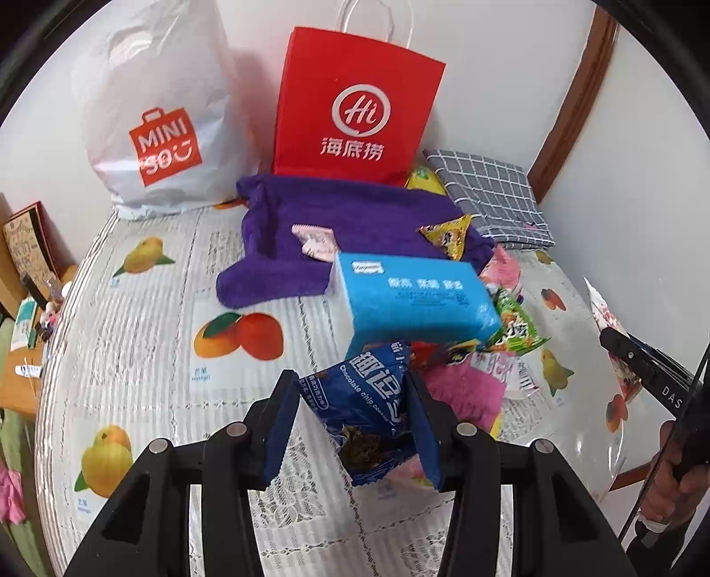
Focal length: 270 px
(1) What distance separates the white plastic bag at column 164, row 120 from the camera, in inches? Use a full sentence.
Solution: The z-distance from the camera to the white plastic bag at column 164, row 120 is 8.2 inches.
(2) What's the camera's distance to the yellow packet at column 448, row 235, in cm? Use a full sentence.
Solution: The depth of the yellow packet at column 448, row 235 is 35.1 centimetres.
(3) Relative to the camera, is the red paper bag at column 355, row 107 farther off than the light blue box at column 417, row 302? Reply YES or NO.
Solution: YES
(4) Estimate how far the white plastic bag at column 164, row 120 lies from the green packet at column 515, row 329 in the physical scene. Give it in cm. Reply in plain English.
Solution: Straight-line distance, the green packet at column 515, row 329 to the white plastic bag at column 164, row 120: 44.9 centimetres.
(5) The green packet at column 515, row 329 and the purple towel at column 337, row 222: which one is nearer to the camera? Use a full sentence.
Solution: Comparing the green packet at column 515, row 329 with the purple towel at column 337, row 222, the nearer to the camera is the green packet.
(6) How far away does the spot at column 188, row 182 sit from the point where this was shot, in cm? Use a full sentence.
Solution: From the lens, the spot at column 188, row 182 is about 28.6 centimetres away.
